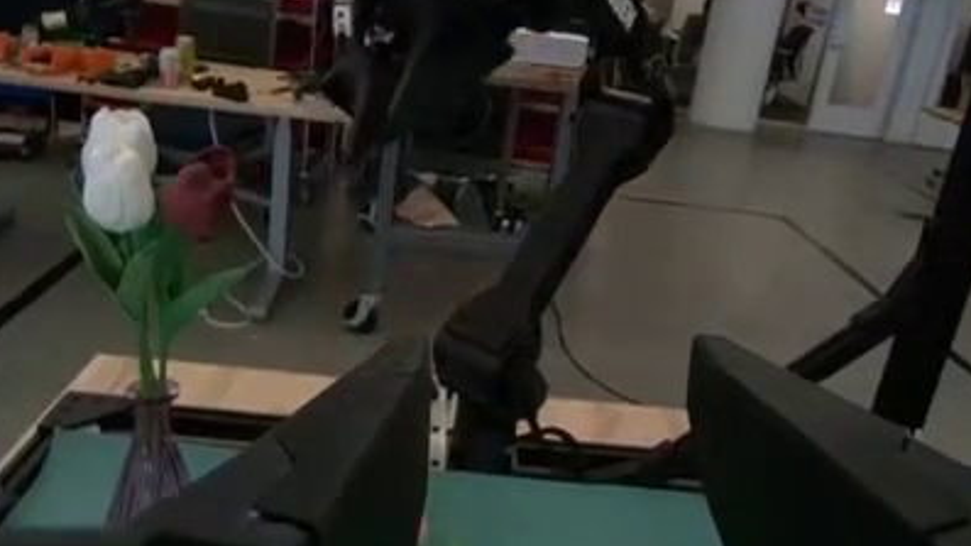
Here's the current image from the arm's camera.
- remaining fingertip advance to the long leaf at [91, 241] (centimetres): 32.1
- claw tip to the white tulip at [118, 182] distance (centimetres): 37.1
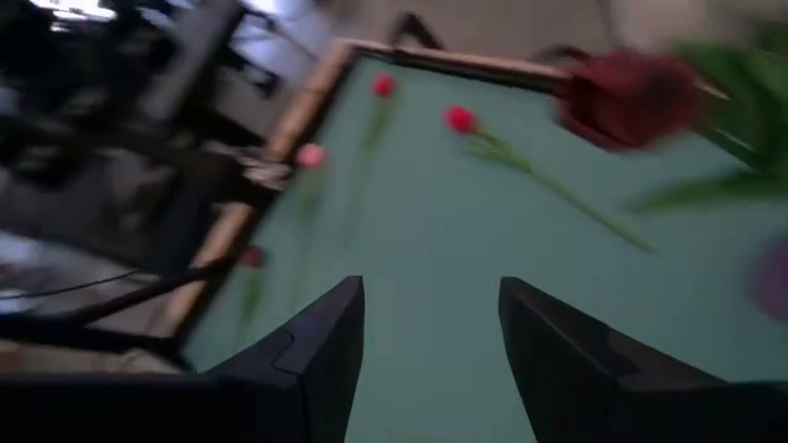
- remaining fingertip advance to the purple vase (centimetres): 19.3
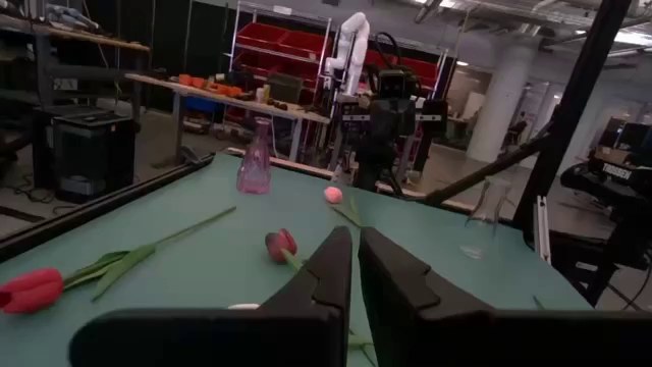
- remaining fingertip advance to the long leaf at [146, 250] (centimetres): 24.6
